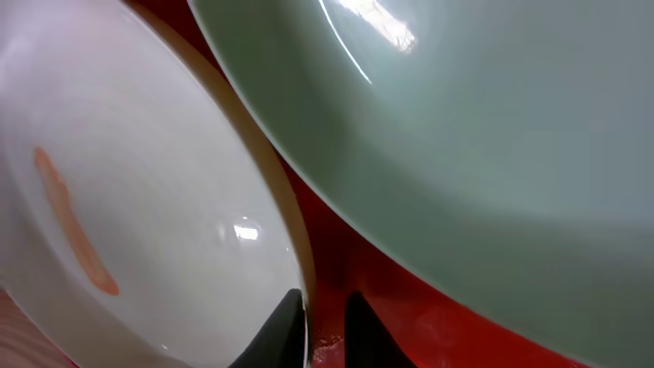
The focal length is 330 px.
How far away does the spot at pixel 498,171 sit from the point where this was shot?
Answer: Depth: 7.2 centimetres.
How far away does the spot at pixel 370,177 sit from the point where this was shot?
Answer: Depth: 7.5 centimetres.
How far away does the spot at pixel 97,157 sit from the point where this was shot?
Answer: Depth: 12.2 centimetres.
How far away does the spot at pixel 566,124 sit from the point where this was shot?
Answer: Depth: 6.5 centimetres.
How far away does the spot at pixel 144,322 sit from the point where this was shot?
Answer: Depth: 15.3 centimetres.
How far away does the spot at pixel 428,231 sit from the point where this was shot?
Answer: Depth: 7.0 centimetres.
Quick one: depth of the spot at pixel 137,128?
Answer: The depth is 10.7 centimetres.
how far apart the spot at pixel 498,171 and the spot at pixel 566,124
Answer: I get 1.5 centimetres.
